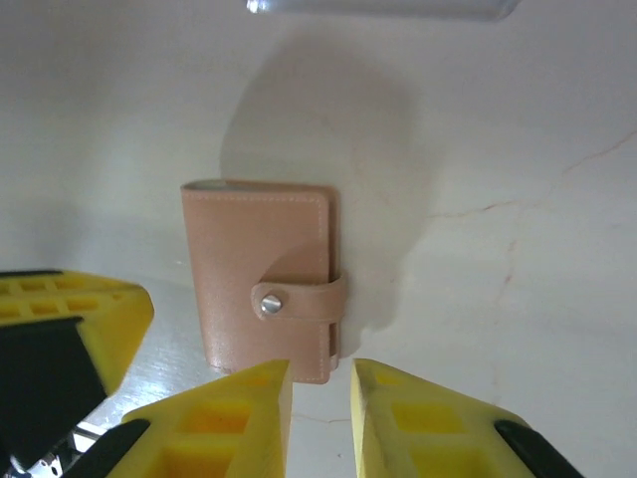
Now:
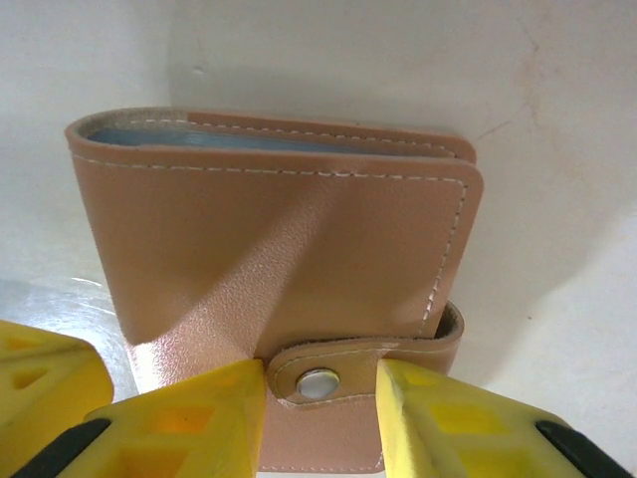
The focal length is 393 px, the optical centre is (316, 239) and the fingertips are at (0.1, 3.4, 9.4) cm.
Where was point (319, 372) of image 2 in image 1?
[270, 294]
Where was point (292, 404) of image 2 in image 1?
[259, 317]
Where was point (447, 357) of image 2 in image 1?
[340, 294]
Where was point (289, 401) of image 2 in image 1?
[258, 314]
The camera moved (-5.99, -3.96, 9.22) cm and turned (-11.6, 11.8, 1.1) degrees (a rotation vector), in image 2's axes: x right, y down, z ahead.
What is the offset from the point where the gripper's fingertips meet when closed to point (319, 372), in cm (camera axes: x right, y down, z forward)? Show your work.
In image 1: (270, 294)
Lens distortion: small
With the camera's turn undone = (270, 294) rotated by (11.6, -11.8, -1.1) degrees = (186, 216)
Parallax in y = 216 - 372 = -156 px
Pixels from centre = 216 - 239 = -23 px
Depth = (focal length · move down - pixels from centre · move ahead) / parallax = (393 · (-3.96) - (-23) · 9.22) / (-156) = (-1556.28 - (-212.06)) / (-156) = -1344.22 / (-156) = 8.6 cm
Right of the camera = (x - centre x) · depth / focal length = (319 - 316) · 8.6 / 393 = 0.1 cm
Down from the camera = (y - centre y) · depth / focal length = (372 - 239) · 8.6 / 393 = 2.9 cm
From the fingertips = (right, down, depth) - fingertips = (0.1, 2.9, 8.6) - (0.1, 3.4, 9.4) = (0.0, -0.5, -0.8) cm
Would closing now pinch that exact spot? yes
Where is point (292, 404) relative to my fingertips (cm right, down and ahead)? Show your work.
In image 1: (259, 317)
Lens distortion: small
With the camera's turn undone = (259, 317) rotated by (11.6, -11.8, -1.1) degrees = (175, 240)
Parallax in y = 240 - 404 = -164 px
Pixels from centre = 240 - 239 = 1 px
Depth = (focal length · move down - pixels from centre · move ahead) / parallax = (393 · (-3.96) - 1 · 9.22) / (-164) = (-1556.28 - 9.22) / (-164) = -1565.5 / (-164) = 9.5 cm
Right of the camera = (x - centre x) · depth / focal length = (292 - 316) · 9.5 / 393 = -0.6 cm
Down from the camera = (y - centre y) · depth / focal length = (404 - 239) · 9.5 / 393 = 4.0 cm
From the fingertips = (right, down, depth) - fingertips = (-0.6, 4.0, 9.5) - (0.1, 3.4, 9.4) = (-0.7, 0.6, 0.1) cm
Would closing now pinch that exact spot? yes
